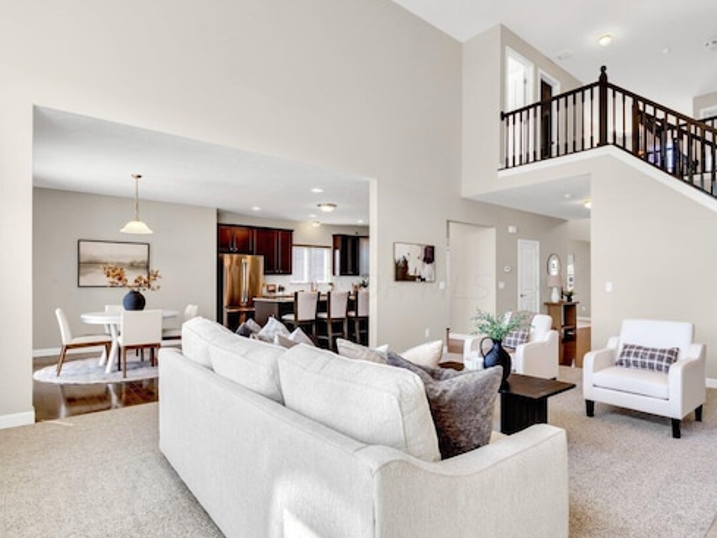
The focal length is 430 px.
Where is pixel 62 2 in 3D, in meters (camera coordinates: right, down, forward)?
(-2.41, -2.19, 3.87)

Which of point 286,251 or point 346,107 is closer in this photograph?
point 346,107

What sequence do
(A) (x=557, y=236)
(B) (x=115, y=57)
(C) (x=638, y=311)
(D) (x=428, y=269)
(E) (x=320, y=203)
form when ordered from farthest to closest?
1. (A) (x=557, y=236)
2. (E) (x=320, y=203)
3. (D) (x=428, y=269)
4. (C) (x=638, y=311)
5. (B) (x=115, y=57)

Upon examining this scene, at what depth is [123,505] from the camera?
7.66 ft

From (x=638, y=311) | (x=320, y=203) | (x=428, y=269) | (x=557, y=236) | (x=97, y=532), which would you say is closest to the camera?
(x=97, y=532)

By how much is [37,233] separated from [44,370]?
2489 millimetres

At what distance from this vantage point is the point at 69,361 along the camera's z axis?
639cm

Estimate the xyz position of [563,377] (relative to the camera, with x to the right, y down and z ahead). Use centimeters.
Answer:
(250, 132, 494)

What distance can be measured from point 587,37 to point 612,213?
3541 millimetres

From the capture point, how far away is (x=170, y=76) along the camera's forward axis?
435cm

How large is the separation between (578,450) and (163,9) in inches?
205

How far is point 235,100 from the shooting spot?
4728 mm

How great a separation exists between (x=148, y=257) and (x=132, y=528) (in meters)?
6.71

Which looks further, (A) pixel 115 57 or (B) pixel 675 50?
(B) pixel 675 50

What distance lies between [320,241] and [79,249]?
5065 millimetres

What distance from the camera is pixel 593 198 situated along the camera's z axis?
18.0ft

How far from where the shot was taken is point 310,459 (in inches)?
51.6

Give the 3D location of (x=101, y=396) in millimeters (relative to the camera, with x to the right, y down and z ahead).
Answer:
(-2538, 1284, 4498)

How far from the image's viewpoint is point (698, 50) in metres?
6.99

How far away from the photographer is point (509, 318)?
4258 millimetres

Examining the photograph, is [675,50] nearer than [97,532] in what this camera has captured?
No

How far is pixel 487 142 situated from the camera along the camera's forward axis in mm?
6818

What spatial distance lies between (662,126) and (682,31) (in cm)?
274
